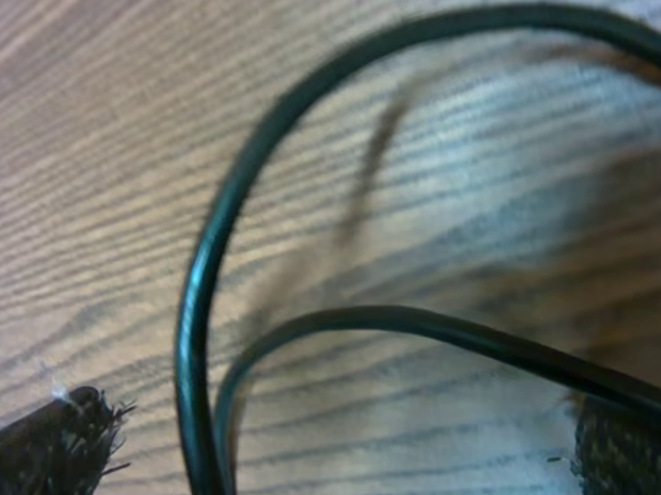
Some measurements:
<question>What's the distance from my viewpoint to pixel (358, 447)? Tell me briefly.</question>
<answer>Pixel (358, 447) is at a depth of 133 millimeters.</answer>
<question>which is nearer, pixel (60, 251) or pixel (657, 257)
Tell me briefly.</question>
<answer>Comparing pixel (60, 251) with pixel (657, 257), the nearer to the camera is pixel (657, 257).</answer>
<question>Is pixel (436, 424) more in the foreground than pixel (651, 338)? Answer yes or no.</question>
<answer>no</answer>
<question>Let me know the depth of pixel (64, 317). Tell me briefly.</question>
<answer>Along the camera's viewing axis, pixel (64, 317) is 183 millimeters out.</answer>
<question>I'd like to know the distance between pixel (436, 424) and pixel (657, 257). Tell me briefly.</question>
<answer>The direct distance between pixel (436, 424) and pixel (657, 257) works out to 65 millimeters.</answer>
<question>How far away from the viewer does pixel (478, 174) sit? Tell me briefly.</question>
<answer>Pixel (478, 174) lies at roughly 106 millimeters from the camera.</answer>
